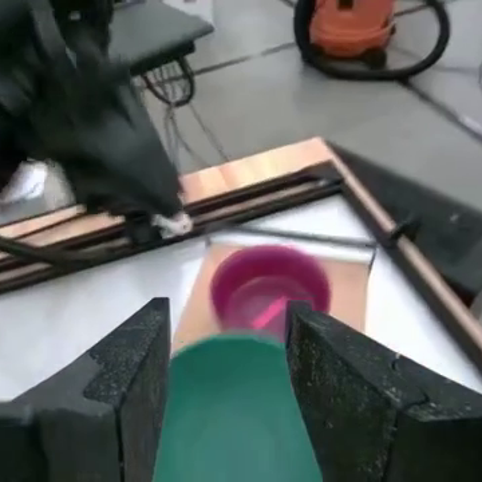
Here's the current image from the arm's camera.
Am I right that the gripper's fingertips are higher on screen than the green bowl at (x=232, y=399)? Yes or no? Yes.
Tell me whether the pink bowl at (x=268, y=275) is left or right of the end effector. Right.
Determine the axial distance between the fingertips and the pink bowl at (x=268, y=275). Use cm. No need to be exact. Around 35cm to go.
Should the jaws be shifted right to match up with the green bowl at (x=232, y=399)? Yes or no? yes
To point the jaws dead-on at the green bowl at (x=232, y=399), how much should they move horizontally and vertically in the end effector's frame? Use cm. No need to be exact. Shift 3cm to the right and 19cm down.
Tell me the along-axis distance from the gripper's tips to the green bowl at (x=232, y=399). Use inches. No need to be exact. 8in along the approach axis.
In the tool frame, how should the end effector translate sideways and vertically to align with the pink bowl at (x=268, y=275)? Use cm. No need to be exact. Move the gripper 8cm to the right and 15cm down.
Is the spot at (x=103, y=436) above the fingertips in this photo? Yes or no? No.
